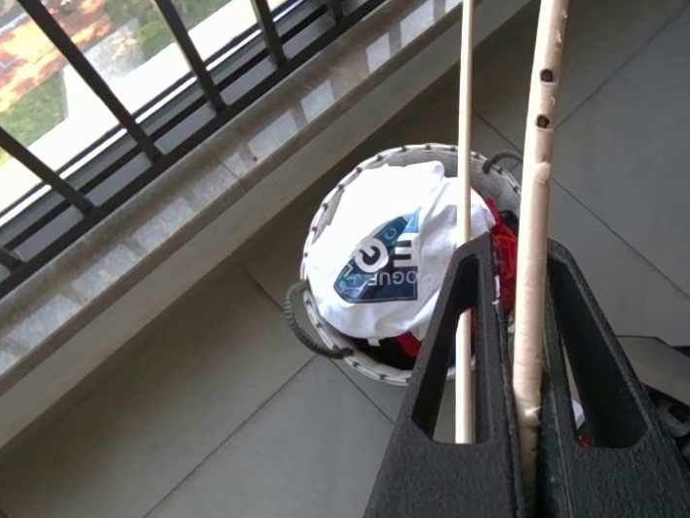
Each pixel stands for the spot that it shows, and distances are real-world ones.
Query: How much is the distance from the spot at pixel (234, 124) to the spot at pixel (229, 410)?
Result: 0.53 m
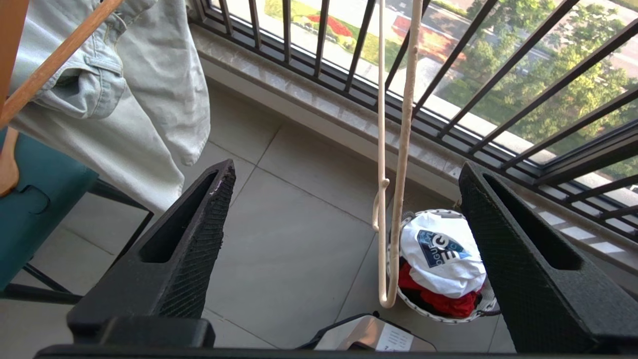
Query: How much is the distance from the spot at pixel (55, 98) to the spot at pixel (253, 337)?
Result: 1.16 m
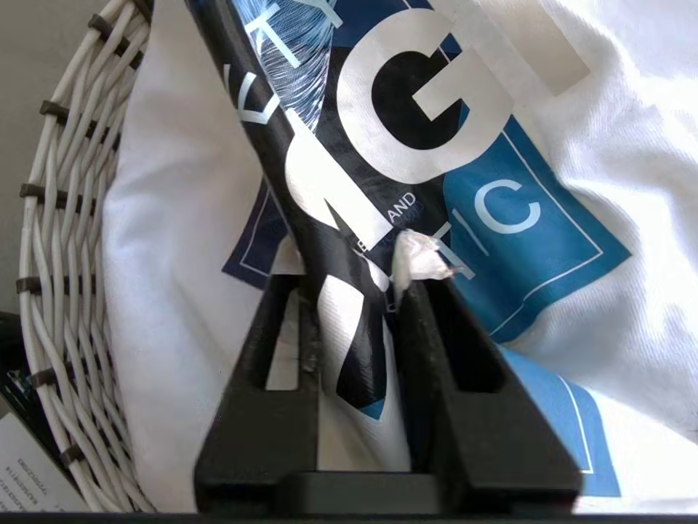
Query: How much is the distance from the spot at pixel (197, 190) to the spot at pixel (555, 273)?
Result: 0.10 m
